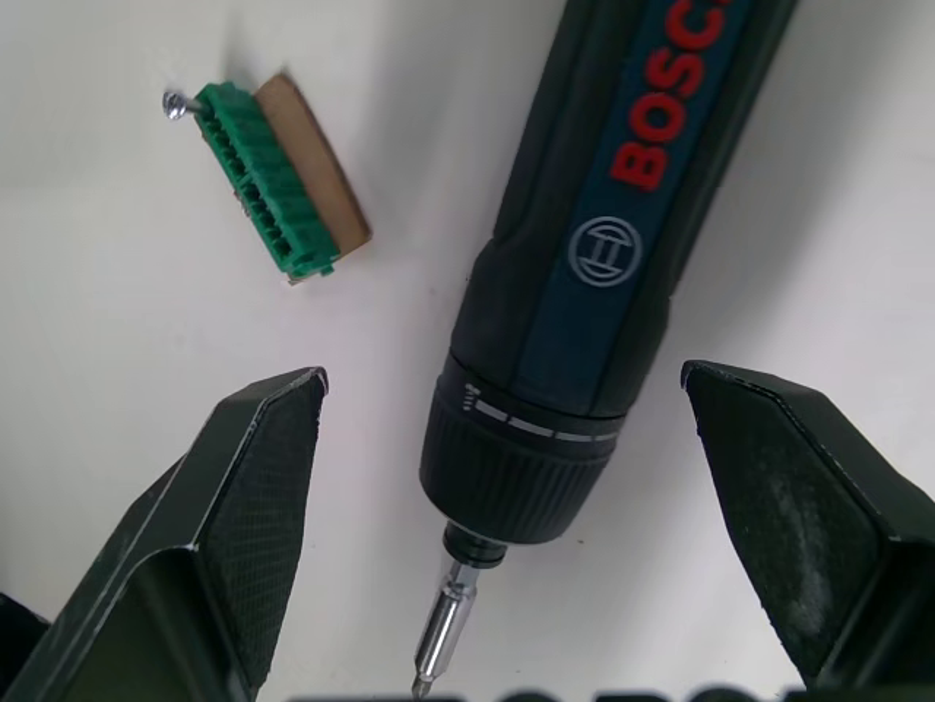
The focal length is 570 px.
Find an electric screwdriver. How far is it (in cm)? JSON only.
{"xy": [650, 84], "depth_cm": 9.1}
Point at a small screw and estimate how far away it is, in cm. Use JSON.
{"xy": [177, 106], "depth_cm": 14.3}
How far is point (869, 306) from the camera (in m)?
0.112
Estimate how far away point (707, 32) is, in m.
0.087
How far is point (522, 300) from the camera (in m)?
0.105
